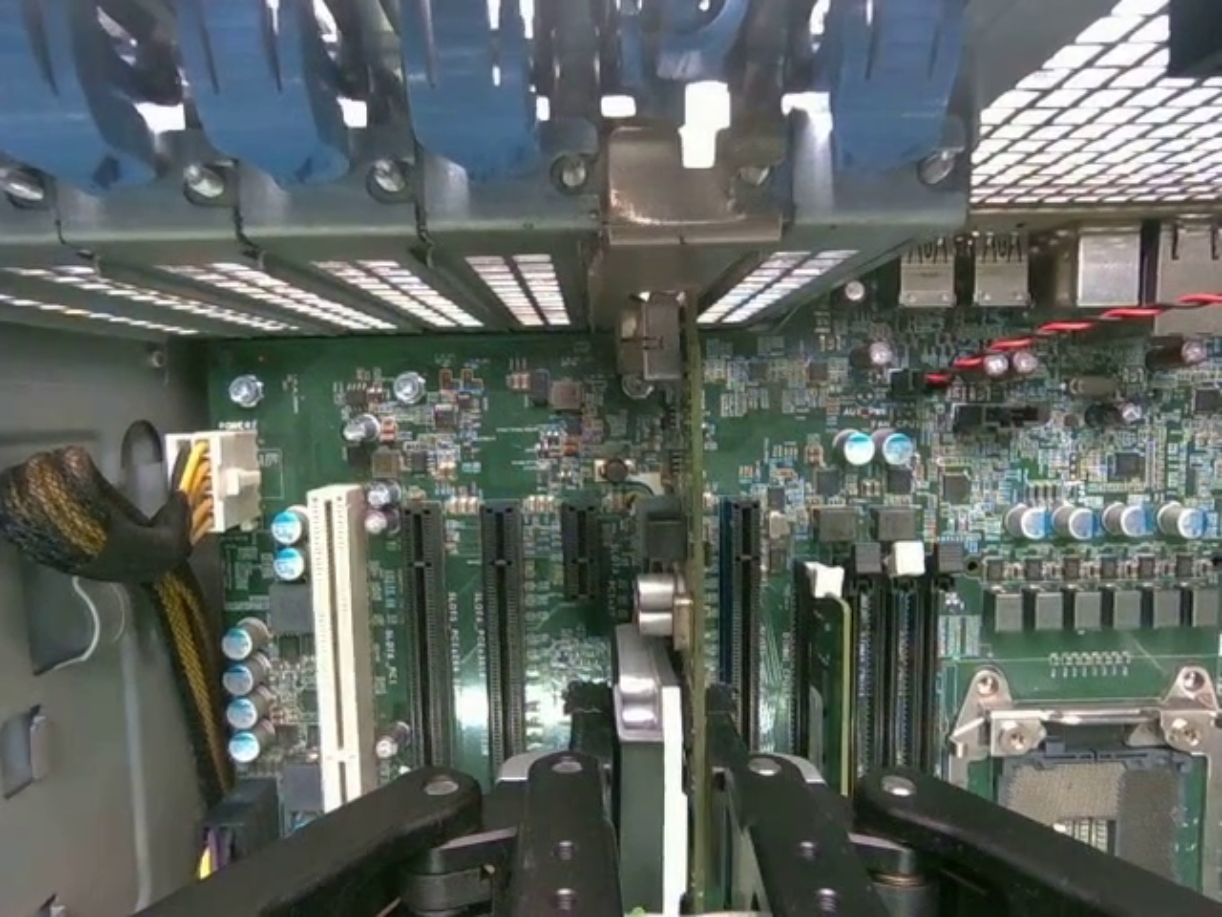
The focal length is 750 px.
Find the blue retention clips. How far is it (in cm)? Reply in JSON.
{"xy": [459, 85], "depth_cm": 6.9}
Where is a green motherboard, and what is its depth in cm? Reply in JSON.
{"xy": [478, 442], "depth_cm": 19.4}
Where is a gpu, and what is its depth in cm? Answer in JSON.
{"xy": [661, 713], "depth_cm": 13.1}
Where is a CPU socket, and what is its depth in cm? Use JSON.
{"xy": [1089, 765], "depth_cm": 20.0}
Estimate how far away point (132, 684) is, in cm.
17.1
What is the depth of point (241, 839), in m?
0.182
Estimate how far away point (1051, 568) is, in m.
0.198
